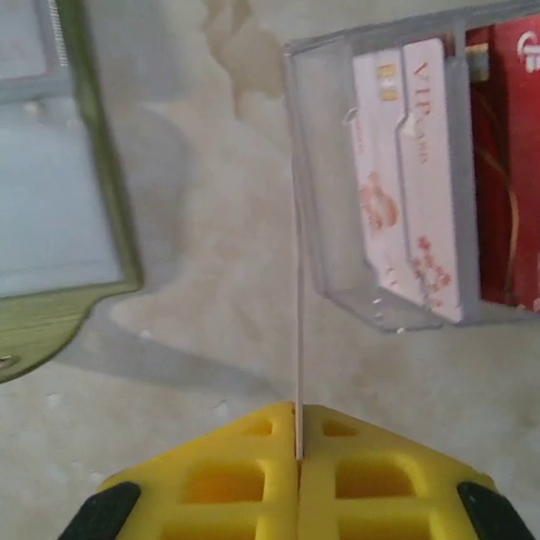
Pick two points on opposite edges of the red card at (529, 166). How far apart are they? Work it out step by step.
Real size ≈ 9.2 cm
Endpoints: (529, 18), (529, 308)
Size in the image = 308 - 18 = 290 px
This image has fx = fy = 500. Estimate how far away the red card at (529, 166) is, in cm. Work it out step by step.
Depth = focal length * real size / size in the image = 500 * 9.2 / 290 = 15.9 cm
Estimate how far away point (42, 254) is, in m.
0.200
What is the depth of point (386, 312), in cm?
21.5
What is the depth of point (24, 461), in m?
0.238
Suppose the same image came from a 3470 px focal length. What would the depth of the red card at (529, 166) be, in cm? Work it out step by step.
Depth = focal length * real size / size in the image = 3470 * 9.2 / 290 = 110.1 cm
